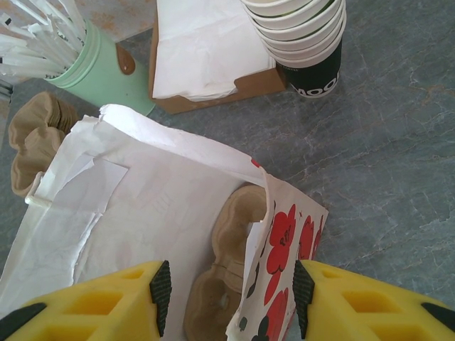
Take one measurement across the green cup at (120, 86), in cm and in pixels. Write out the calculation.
True size ≈ 14.9 cm
Opposite edges: (78, 57), (152, 108)
Size in the image = √((152 - 78)² + (108 - 57)²) = 90 px
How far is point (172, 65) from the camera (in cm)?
44.6
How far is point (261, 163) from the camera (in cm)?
39.3
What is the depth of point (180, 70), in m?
0.437
